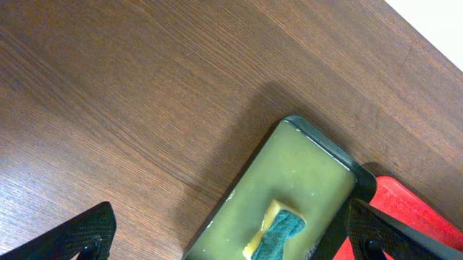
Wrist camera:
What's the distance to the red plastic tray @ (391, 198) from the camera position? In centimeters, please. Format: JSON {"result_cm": 39.5}
